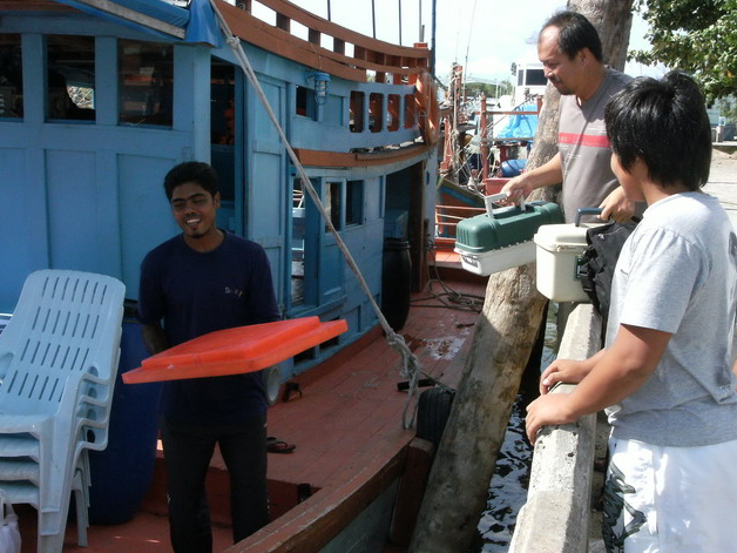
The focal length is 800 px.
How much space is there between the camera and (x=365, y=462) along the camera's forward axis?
14.7ft

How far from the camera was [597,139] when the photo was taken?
3339 millimetres

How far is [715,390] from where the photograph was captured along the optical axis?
6.29 feet

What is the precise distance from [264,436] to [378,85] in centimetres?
476

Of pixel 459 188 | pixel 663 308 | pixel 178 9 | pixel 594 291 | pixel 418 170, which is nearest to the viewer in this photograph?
pixel 663 308

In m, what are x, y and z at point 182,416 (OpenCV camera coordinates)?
(-0.77, 0.58, 3.32)

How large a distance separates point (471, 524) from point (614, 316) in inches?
103

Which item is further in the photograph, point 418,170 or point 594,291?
point 418,170

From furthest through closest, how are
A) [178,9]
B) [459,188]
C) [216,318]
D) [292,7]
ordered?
[459,188], [292,7], [178,9], [216,318]

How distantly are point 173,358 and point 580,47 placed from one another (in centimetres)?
201

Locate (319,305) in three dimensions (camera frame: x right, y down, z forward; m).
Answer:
(-0.38, 0.23, 6.27)

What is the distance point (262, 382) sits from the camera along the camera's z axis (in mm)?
3502

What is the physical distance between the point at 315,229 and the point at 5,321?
2.41 metres

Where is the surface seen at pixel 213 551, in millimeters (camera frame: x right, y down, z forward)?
(-743, 1311, 3823)

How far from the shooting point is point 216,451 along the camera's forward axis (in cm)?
451

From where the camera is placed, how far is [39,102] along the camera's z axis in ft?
15.1

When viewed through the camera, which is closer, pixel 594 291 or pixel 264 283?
pixel 594 291

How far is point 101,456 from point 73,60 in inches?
92.2

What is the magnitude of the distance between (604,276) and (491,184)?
755 inches

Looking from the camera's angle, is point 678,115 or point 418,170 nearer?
point 678,115

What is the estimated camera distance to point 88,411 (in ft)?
12.6

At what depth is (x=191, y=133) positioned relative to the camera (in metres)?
4.44

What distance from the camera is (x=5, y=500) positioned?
354cm
